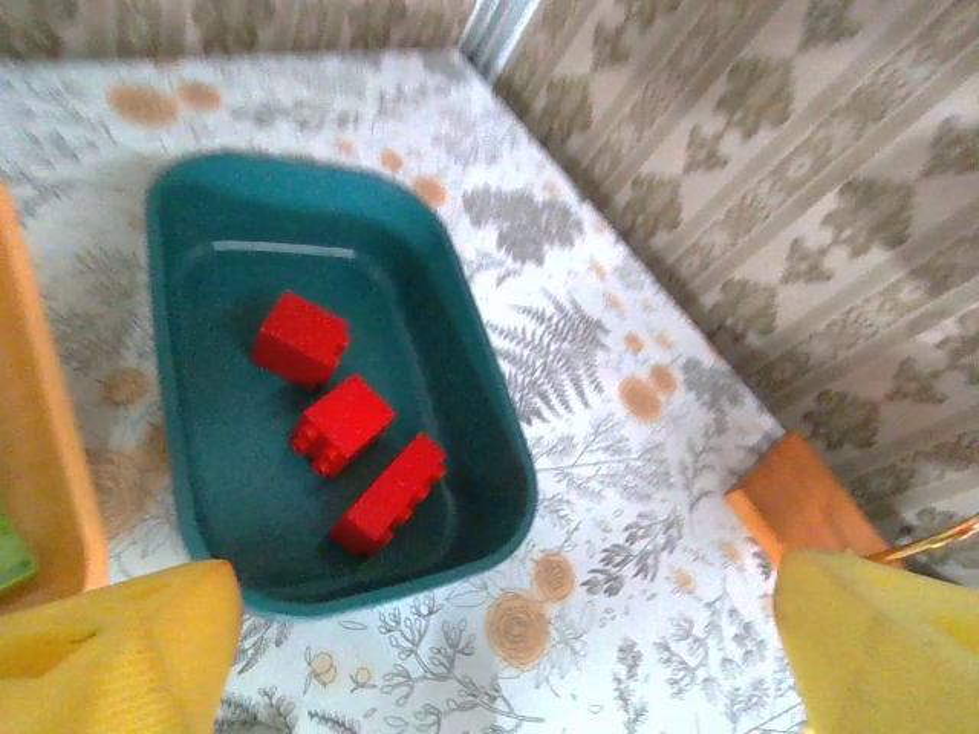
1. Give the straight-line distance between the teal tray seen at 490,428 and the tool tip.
9.2 in
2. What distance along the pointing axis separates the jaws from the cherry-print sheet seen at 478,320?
I can't spot any cherry-print sheet.
